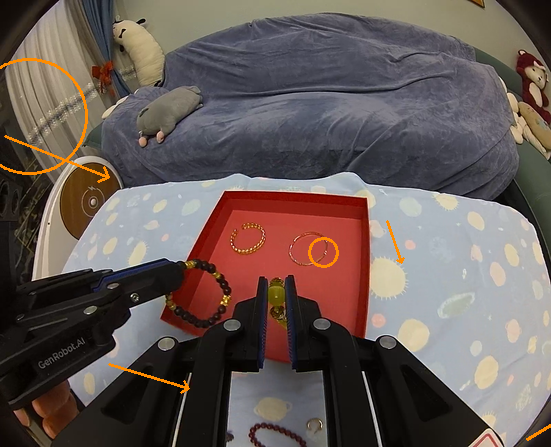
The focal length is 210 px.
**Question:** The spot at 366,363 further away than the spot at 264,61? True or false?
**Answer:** False.

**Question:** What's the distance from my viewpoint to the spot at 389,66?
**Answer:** Somewhere near 73.4 centimetres.

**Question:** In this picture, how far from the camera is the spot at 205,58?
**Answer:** Close to 96.8 centimetres.

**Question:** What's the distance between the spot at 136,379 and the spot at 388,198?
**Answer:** They're about 41.4 centimetres apart.

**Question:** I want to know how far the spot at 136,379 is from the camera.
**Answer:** It's about 4.5 centimetres away.

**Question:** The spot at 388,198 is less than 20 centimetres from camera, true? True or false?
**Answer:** False.

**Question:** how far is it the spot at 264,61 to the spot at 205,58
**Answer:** Looks like 43.4 centimetres.

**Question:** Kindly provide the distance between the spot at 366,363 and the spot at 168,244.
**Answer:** roughly 39.7 centimetres

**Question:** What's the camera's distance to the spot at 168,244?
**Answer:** 37.6 centimetres or so.

